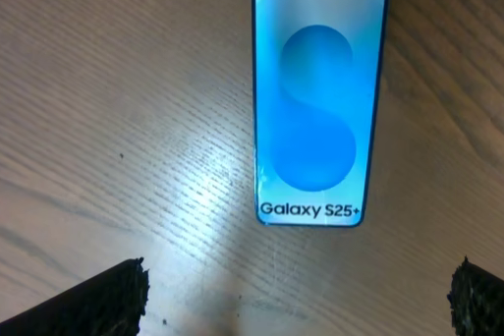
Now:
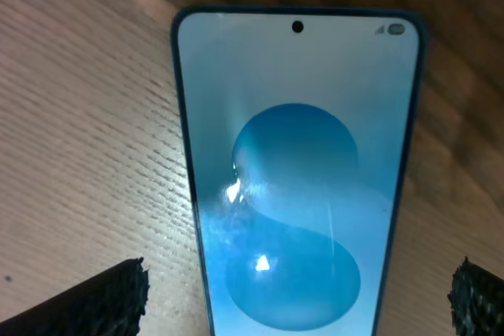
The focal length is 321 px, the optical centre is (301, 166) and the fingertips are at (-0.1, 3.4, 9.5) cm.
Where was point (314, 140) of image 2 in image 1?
[326, 47]
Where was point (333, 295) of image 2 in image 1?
[337, 161]
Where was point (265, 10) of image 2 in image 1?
out of view
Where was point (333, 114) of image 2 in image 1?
[337, 30]
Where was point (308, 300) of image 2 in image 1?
[320, 165]
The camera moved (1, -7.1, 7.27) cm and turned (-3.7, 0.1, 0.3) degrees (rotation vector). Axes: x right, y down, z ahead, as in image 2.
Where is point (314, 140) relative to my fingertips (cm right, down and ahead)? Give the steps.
Same point in image 1: (326, 47)
Lens distortion: small
Without the rotation = (326, 47) rotated by (3.7, -0.1, -0.3) degrees = (325, 23)
Parallax in y = 23 − 140 = -117 px
Pixels from centre = 23 − 166 = -143 px
Depth = (focal length × move down − pixels from centre × move ahead) ÷ parallax = (321 × (-7.1) − (-143) × 7.27) ÷ (-117) = (-2279.1 − (-1039.61)) ÷ (-117) = -1239.49 ÷ (-117) = 10.6 cm
Right of the camera = (x − centre x) × depth ÷ focal length = (314 − 301) × 10.6 ÷ 321 = 0.4 cm
Down from the camera = (y − centre y) × depth ÷ focal length = (140 − 166) × 10.6 ÷ 321 = -0.9 cm
From the fingertips = (right, down, depth) − fingertips = (0.4, -0.9, 10.6) − (-0.1, 3.4, 9.5) = (0.5, -4.3, 1.1) cm
If I closed now, would that point be between the fingertips? no
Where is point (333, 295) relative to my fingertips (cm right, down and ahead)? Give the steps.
Same point in image 1: (337, 161)
Lens distortion: small
Without the rotation = (337, 161) rotated by (3.7, -0.1, -0.3) degrees = (336, 140)
Parallax in y = 140 − 295 = -155 px
Pixels from centre = 140 − 166 = -26 px
Depth = (focal length × move down − pixels from centre × move ahead) ÷ parallax = (321 × (-7.1) − (-26) × 7.27) ÷ (-155) = (-2279.1 − (-189.02)) ÷ (-155) = -2090.08 ÷ (-155) = 13.5 cm
Right of the camera = (x − centre x) × depth ÷ focal length = (333 − 301) × 13.5 ÷ 321 = 1.3 cm
Down from the camera = (y − centre y) × depth ÷ focal length = (295 − 166) × 13.5 ÷ 321 = 5.4 cm
From the fingertips = (right, down, depth) − fingertips = (1.3, 5.4, 13.5) − (-0.1, 3.4, 9.5) = (1.4, 2.0, 4.0) cm
If I closed now, would that point be between the fingertips? no
